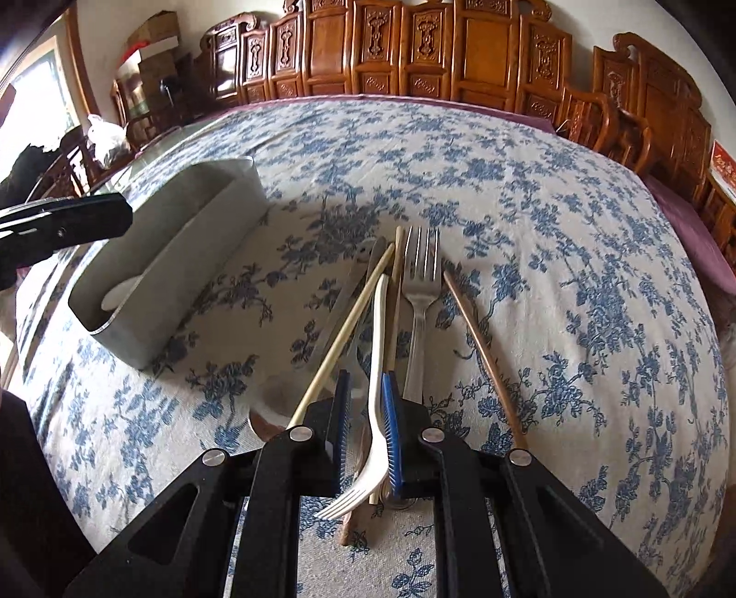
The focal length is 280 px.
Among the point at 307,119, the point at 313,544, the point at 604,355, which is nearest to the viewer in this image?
the point at 313,544

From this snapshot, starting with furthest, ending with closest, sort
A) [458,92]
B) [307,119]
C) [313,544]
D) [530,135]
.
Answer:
1. [458,92]
2. [307,119]
3. [530,135]
4. [313,544]

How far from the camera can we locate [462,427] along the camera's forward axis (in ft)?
0.439

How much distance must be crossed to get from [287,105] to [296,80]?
80.5cm

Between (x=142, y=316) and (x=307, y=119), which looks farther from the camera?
(x=307, y=119)

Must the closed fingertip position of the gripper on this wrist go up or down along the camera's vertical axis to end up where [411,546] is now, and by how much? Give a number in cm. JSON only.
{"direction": "down", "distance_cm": 7.7}

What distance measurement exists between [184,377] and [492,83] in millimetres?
1267

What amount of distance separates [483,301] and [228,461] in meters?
0.171

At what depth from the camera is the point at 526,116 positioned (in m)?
0.785

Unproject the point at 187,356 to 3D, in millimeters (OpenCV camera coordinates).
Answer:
(-125, 32, 169)

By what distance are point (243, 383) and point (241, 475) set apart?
0.328ft

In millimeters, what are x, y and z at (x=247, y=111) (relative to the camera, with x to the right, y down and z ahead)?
(-322, -541, 578)

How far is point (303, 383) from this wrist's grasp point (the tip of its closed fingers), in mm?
45

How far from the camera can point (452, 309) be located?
0.580 feet

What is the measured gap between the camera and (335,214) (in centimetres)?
24.4

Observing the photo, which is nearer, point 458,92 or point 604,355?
point 604,355

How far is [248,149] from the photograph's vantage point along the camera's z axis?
1.238ft

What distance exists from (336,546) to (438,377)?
10.7 cm

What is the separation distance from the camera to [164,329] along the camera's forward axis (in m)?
0.170

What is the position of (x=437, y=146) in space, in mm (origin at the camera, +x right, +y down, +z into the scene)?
(95, -220, 326)

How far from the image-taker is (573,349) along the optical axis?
0.492ft

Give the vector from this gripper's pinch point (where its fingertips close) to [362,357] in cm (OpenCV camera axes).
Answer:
(-0.3, -0.9, 3.3)

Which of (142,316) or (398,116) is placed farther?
(398,116)

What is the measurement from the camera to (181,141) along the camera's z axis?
0.525 m

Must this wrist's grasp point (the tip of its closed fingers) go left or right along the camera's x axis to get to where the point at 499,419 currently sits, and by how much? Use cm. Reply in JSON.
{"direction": "right", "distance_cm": 7.1}

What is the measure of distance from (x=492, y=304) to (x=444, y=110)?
0.476 metres

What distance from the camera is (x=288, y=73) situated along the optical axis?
100.6 centimetres
